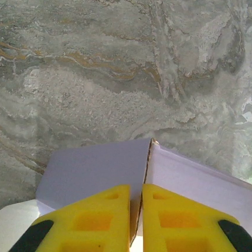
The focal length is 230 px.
<question>From the fingertips, how far forward (along the gripper axis) is the paper box at pixel (93,168)?</question>
<answer>About 3.5 cm, forward only.</answer>
<question>I'm aiming for the paper box at pixel (93,168): left or right from here?</question>
<answer>Should be left.</answer>
